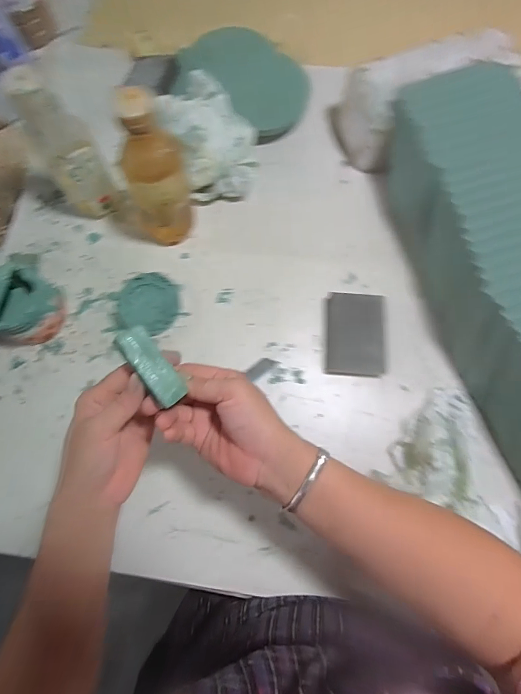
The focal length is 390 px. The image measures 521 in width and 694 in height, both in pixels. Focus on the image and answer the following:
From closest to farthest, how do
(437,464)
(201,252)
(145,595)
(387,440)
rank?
(437,464) → (387,440) → (201,252) → (145,595)

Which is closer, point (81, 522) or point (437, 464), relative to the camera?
point (81, 522)

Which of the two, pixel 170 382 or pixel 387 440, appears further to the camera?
pixel 387 440

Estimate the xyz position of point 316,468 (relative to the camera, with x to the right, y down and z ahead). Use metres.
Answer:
(0.043, 0.094, 0.310)

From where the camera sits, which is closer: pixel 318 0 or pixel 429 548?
pixel 429 548

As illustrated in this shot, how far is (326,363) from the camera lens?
50.0 cm

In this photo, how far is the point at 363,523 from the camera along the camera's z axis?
0.310 metres

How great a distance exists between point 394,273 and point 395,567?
1.163 ft

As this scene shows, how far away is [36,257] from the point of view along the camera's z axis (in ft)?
1.723

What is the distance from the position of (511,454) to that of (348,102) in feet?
1.620

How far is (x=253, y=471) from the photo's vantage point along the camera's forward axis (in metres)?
0.313

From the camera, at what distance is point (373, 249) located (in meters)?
0.538

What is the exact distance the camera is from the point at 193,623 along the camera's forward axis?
0.520 metres

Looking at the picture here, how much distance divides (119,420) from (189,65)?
0.576 metres

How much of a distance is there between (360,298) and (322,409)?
144 mm

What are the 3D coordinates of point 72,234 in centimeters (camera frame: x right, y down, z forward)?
(-27.7, -16.6, 55.5)

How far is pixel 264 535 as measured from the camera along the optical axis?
1.516ft

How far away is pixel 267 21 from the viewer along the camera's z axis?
65.3cm

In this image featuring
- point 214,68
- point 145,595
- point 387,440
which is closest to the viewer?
point 387,440

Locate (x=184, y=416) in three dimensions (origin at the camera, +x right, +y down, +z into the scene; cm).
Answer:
(-6.8, 6.1, 34.7)

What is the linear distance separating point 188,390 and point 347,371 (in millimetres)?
238

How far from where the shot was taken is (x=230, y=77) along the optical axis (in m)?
0.616

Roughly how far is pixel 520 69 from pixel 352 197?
24.0 centimetres
